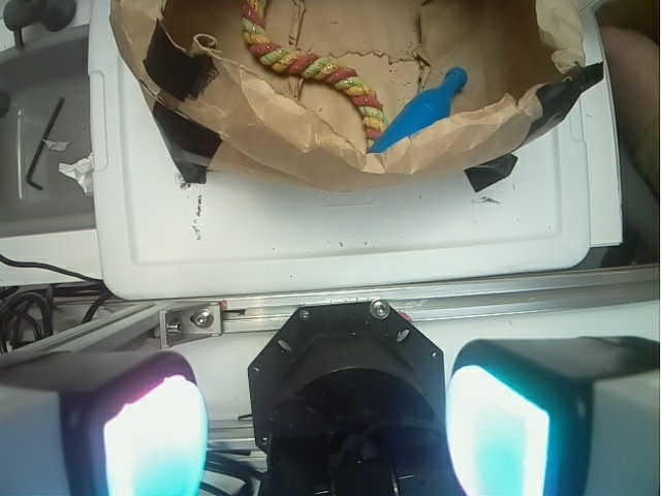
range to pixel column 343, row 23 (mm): 256
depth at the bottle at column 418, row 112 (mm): 238
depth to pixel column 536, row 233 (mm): 266
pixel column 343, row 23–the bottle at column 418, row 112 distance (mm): 95
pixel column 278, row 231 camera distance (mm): 273
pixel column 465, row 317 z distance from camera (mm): 271
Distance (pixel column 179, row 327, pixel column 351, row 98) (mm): 227
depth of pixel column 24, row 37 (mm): 324
